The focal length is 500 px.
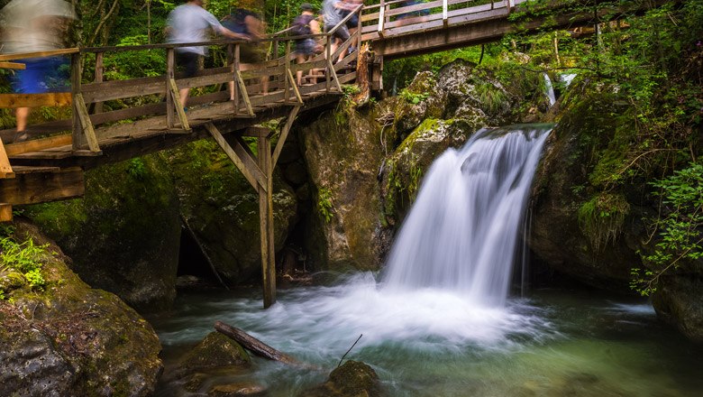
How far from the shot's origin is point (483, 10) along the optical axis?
1088 cm

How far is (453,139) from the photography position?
938cm

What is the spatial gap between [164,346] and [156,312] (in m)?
1.54

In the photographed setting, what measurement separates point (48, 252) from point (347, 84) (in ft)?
22.7

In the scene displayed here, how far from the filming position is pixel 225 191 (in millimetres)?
9578

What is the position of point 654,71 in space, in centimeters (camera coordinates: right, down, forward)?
(348, -145, 577)

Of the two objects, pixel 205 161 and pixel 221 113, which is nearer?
pixel 221 113

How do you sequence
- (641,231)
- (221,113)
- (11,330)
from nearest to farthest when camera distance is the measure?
(11,330) → (641,231) → (221,113)

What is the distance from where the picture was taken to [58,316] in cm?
455

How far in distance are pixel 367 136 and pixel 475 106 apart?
2441mm

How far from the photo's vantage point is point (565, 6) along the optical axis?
7789mm

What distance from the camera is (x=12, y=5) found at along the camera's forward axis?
18.1 feet

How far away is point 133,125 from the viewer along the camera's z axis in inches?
227

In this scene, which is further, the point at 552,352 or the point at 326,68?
the point at 326,68

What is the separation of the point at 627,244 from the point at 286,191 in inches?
245

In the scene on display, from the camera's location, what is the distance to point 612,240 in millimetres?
6520

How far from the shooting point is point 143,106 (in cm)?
630

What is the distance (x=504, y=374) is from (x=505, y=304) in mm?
2326

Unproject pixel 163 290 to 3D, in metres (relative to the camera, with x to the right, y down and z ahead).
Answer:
(-2.98, 1.45, 7.98)

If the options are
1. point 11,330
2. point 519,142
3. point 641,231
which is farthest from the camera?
point 519,142

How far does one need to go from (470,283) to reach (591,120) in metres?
3.03

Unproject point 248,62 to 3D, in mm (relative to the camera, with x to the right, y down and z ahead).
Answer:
(-1852, -2434, 9031)

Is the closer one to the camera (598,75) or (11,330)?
(11,330)
